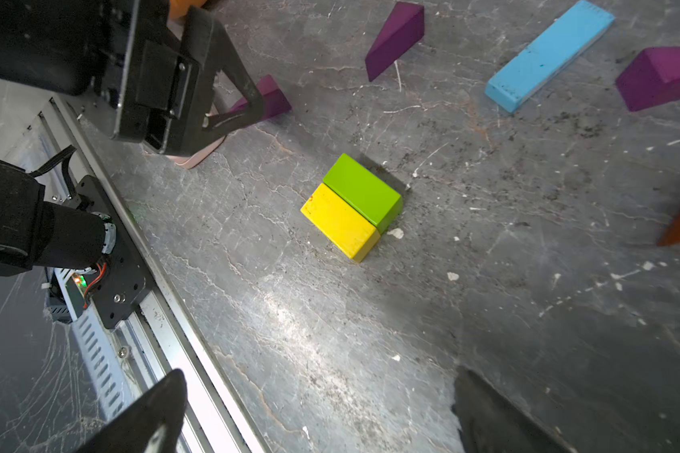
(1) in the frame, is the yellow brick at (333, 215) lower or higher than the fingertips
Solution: Higher.
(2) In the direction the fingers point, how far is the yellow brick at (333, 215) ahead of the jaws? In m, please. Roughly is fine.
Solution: 0.13 metres.
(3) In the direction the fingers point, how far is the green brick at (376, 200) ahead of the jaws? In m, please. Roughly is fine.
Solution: 0.13 metres.
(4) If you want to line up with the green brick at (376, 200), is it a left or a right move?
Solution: Right.
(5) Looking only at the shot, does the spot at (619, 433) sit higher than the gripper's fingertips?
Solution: No.
